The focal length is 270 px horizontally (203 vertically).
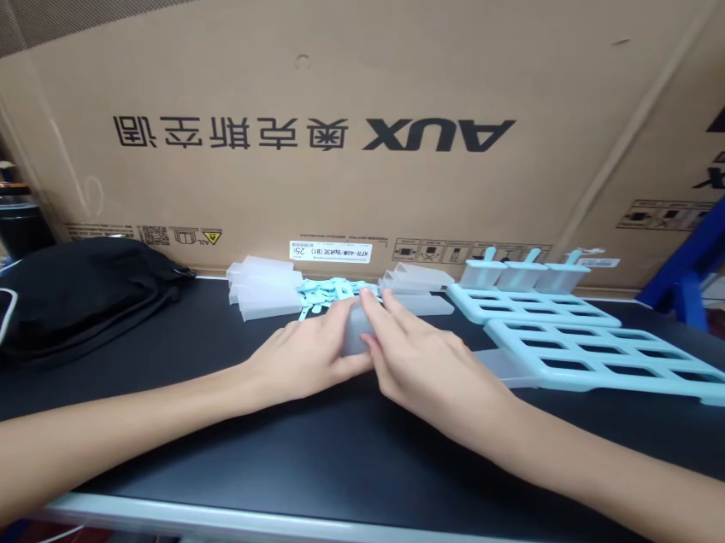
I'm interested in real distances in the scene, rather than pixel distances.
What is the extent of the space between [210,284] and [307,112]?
994 mm

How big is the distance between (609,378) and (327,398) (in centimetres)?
29.2

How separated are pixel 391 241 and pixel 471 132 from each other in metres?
0.223

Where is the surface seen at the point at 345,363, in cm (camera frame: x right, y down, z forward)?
(-1.7, 10.9, 24.7)

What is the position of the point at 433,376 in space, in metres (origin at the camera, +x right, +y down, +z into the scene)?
(0.045, 0.093, 0.197)

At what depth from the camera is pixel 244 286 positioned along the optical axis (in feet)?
1.286

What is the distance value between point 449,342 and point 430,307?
8.57 inches

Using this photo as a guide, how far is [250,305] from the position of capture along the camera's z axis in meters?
0.366

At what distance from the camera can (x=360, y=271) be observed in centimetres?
51.1

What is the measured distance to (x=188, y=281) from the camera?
0.433m

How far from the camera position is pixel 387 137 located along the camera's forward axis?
1.274ft

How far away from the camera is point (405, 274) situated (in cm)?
48.5

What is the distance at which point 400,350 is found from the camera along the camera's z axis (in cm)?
20.4

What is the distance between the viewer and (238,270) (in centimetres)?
42.8

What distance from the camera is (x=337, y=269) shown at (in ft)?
1.653

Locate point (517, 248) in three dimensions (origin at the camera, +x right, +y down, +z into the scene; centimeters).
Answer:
(25.0, -5.1, 50.9)

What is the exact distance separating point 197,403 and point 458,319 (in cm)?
36.6

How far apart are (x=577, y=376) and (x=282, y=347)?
0.305 m
